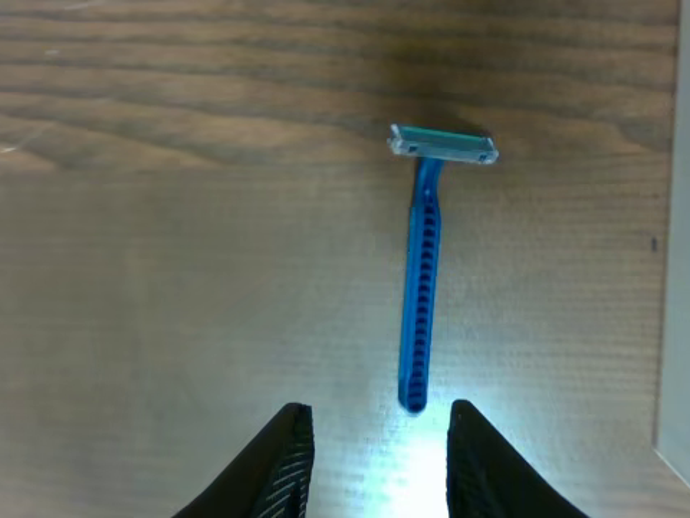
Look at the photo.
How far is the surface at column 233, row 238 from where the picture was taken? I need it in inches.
8.1 in
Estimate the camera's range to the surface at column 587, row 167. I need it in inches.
7.0 in
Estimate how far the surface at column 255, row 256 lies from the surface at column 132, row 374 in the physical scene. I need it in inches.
3.2 in
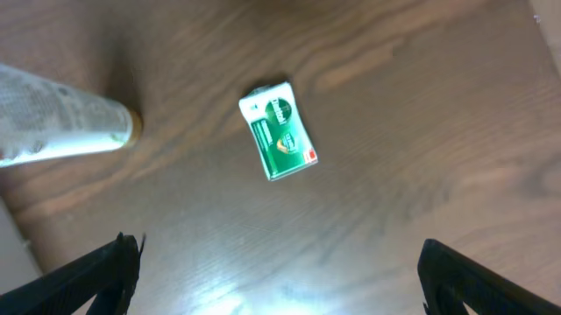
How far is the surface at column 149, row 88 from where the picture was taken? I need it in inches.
12.0 in
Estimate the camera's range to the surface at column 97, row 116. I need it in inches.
8.9 in
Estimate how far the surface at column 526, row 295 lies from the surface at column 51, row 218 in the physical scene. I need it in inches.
15.2 in
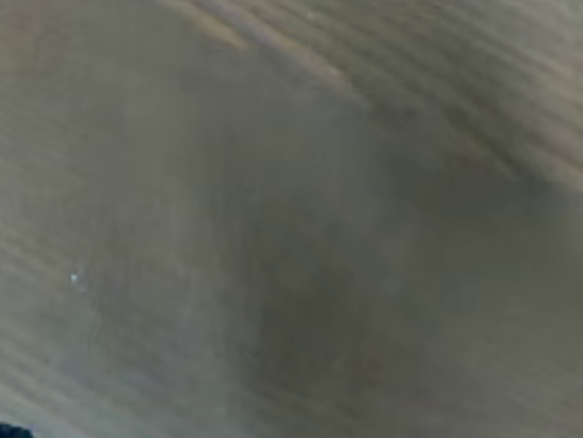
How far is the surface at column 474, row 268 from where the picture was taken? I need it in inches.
15.1 in
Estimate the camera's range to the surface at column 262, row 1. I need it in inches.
16.4 in
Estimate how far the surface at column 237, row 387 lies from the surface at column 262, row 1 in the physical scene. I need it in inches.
6.9 in
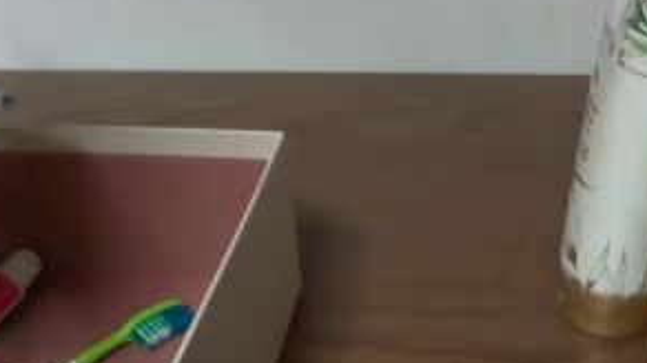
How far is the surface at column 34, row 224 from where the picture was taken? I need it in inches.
15.4 in
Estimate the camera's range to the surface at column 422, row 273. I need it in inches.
15.1 in
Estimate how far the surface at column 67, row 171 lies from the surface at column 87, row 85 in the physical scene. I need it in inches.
11.4 in
